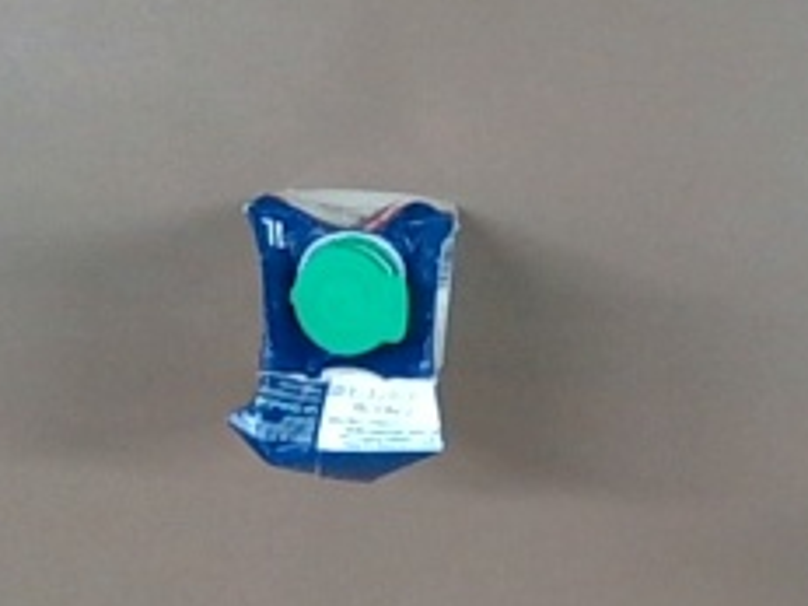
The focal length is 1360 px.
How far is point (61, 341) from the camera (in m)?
0.583
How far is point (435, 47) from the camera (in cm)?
56.3
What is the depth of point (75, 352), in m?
0.583
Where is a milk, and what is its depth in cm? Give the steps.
Pixel: (341, 334)
Endpoints: (263, 329), (444, 341)
Apparent span = √((444 − 263)² + (341 − 329)²) = 181 px
Actual span ≈ 5.2 cm
Depth = focal length × actual span ÷ apparent span = 1360 × 5.2 ÷ 181 = 39.1 cm
